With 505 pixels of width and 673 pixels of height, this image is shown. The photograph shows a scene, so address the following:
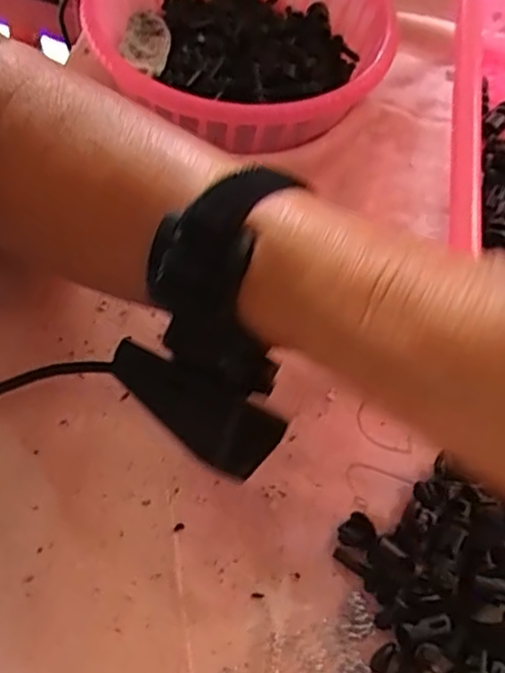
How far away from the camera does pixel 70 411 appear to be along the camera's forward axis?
29.5 cm

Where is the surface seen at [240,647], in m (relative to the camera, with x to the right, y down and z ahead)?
(-0.005, 0.120, 0.251)

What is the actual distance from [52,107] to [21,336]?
0.107 meters

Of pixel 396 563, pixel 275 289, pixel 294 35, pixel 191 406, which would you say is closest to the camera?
pixel 275 289

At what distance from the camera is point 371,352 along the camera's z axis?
0.189 meters

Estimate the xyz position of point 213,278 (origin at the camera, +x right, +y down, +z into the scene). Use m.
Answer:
(-0.013, -0.019, 0.220)

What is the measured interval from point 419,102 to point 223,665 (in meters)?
0.338

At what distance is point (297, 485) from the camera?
0.946ft

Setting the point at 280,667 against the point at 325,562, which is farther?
the point at 325,562

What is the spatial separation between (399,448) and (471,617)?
7.7 cm

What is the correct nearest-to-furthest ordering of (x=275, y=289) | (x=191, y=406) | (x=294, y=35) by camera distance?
1. (x=275, y=289)
2. (x=191, y=406)
3. (x=294, y=35)

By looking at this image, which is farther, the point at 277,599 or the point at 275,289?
the point at 277,599

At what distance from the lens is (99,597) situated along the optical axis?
0.836 ft

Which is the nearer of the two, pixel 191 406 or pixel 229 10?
pixel 191 406

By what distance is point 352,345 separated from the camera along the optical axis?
19.3 cm

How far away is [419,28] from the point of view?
0.454 m

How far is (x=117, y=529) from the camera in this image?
27.1cm

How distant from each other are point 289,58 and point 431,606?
30.5 centimetres

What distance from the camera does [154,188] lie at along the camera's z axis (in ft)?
0.776

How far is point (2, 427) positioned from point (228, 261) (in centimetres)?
13.9

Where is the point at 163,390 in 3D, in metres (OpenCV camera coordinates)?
(-0.033, 0.021, 0.250)

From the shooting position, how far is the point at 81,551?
0.264 m

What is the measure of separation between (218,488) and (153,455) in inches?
1.26
